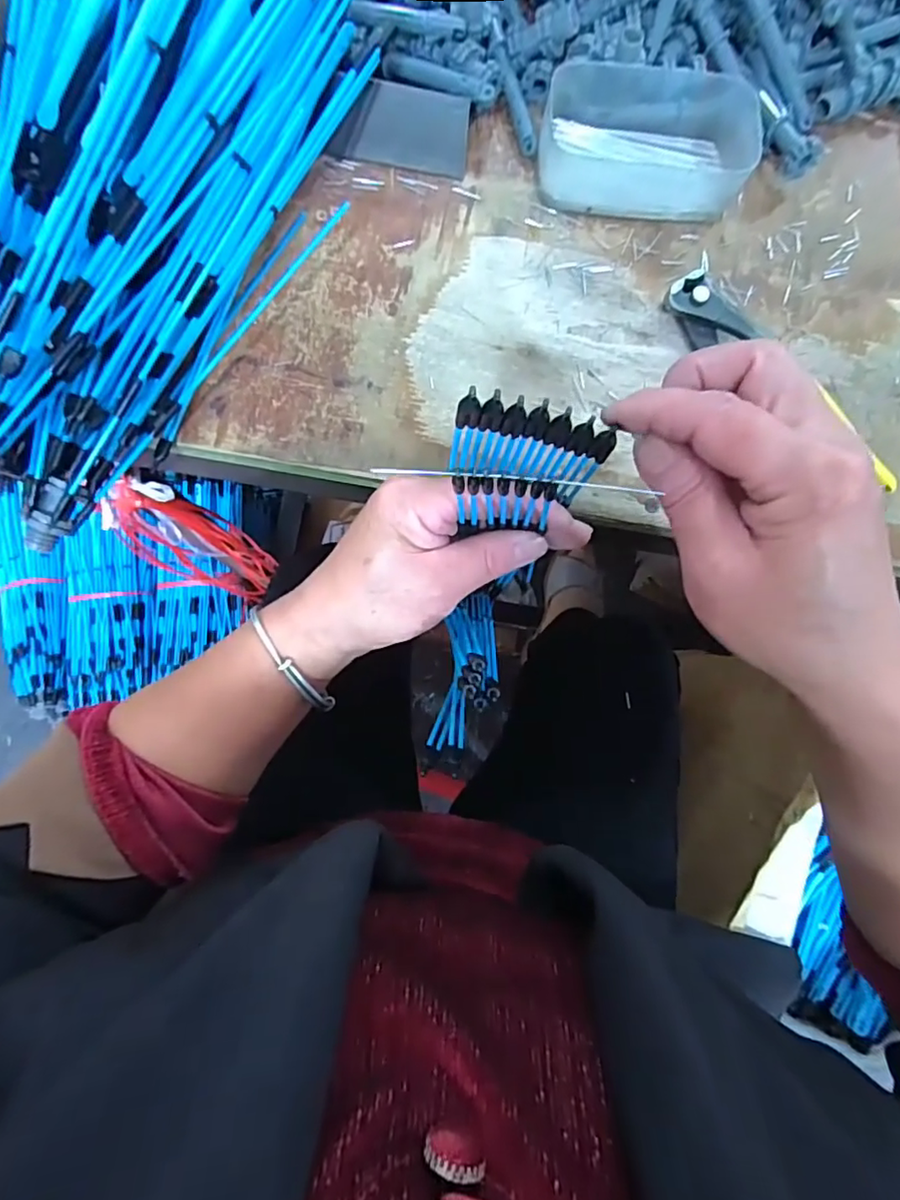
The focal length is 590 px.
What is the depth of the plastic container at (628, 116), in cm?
34.3
